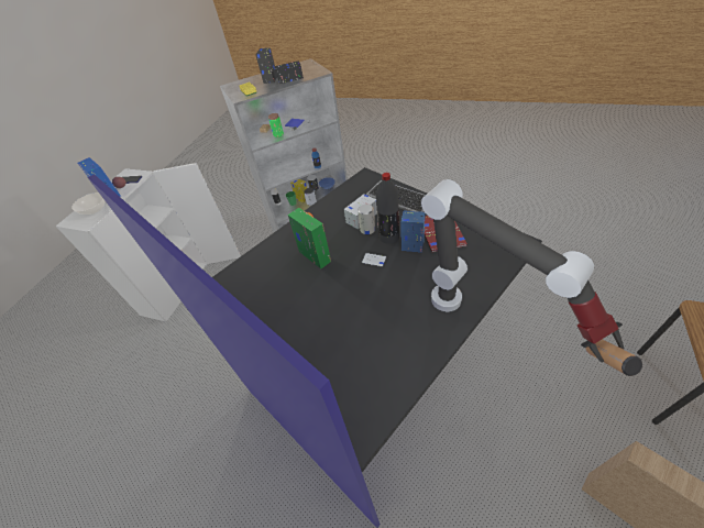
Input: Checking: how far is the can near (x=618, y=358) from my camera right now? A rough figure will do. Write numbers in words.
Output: ninety centimetres
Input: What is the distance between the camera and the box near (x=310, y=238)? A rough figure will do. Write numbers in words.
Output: one hundred thirty-seven centimetres
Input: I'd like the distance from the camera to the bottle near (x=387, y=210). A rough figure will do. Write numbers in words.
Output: one hundred forty centimetres
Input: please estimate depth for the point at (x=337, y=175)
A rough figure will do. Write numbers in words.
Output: two hundred eighty-two centimetres
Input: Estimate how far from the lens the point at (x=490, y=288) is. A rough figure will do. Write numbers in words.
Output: one hundred thirty-two centimetres
